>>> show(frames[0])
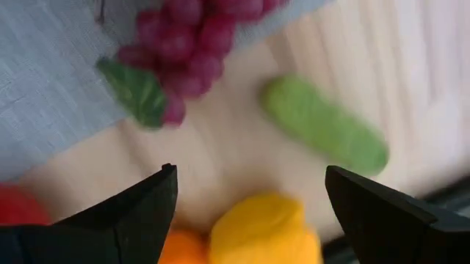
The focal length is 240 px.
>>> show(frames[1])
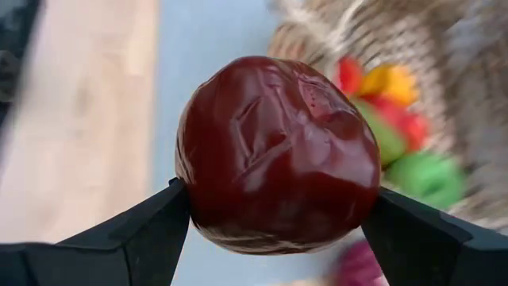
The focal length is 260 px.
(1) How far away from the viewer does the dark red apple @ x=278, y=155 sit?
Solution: ~7.7 centimeters
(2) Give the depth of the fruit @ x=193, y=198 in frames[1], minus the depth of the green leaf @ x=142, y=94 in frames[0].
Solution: -4.2 centimeters
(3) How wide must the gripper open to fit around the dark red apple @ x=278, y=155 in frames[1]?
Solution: ~7.5 centimeters
